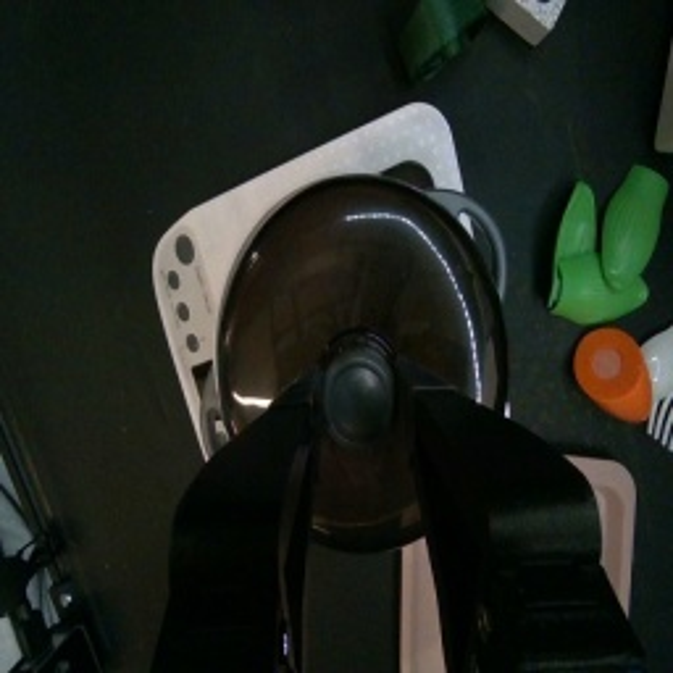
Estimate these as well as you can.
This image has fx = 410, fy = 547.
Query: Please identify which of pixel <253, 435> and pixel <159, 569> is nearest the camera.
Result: Pixel <253, 435>
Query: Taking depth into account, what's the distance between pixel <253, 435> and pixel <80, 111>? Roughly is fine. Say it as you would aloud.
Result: Twenty-six centimetres
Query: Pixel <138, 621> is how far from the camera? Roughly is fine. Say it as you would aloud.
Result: Thirty-one centimetres
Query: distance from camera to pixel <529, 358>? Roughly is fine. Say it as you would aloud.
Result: Twenty-eight centimetres
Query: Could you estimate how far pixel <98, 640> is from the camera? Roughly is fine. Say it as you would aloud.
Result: Thirty-one centimetres
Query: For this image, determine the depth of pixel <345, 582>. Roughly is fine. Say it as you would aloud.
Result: Thirty centimetres
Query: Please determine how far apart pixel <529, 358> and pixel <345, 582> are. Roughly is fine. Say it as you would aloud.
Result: Seventeen centimetres
